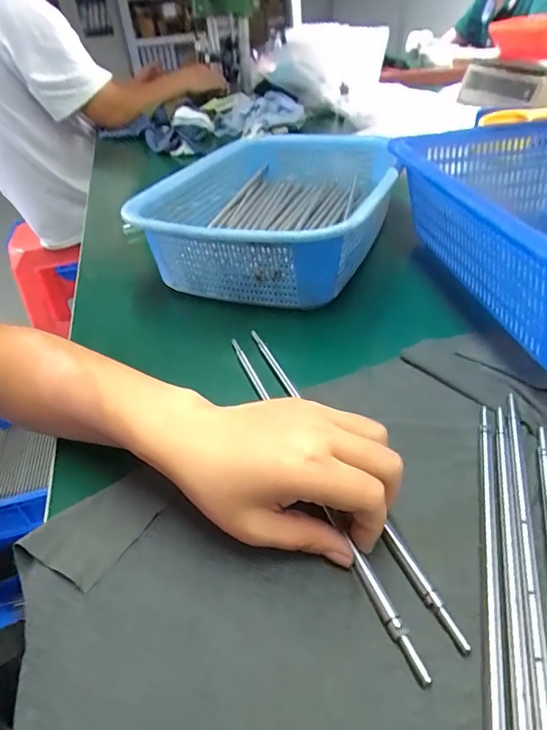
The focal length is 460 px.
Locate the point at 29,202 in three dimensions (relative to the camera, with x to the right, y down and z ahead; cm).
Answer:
(-57.5, -38.2, 108.6)

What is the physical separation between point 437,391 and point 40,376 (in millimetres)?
275

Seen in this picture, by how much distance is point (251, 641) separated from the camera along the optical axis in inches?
8.53

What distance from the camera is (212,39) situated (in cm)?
100.9

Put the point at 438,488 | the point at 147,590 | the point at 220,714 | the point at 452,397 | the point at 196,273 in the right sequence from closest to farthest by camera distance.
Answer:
1. the point at 220,714
2. the point at 147,590
3. the point at 438,488
4. the point at 452,397
5. the point at 196,273

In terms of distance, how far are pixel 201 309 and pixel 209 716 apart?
0.945m

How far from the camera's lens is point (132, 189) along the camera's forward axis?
3.345 ft

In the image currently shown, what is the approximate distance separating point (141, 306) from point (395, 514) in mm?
1008

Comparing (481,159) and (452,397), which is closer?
(452,397)

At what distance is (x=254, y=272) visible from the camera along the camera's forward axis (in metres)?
0.416

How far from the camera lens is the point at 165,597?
0.235 m

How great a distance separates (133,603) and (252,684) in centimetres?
7.2

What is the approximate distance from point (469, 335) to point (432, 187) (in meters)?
0.132

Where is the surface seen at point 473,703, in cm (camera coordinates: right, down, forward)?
(8.3, 14.0, 19.1)

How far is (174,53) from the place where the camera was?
1987 mm

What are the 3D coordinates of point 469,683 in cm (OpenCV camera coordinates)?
(8.4, 13.6, 19.7)

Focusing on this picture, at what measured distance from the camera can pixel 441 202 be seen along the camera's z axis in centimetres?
40.8

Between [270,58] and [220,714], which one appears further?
[270,58]

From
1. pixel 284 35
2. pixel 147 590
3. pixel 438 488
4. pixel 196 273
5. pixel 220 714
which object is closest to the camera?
pixel 220 714

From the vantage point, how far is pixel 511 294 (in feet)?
1.199

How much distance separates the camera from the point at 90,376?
10.97 inches

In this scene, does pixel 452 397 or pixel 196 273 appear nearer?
pixel 452 397

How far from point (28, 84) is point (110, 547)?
949mm
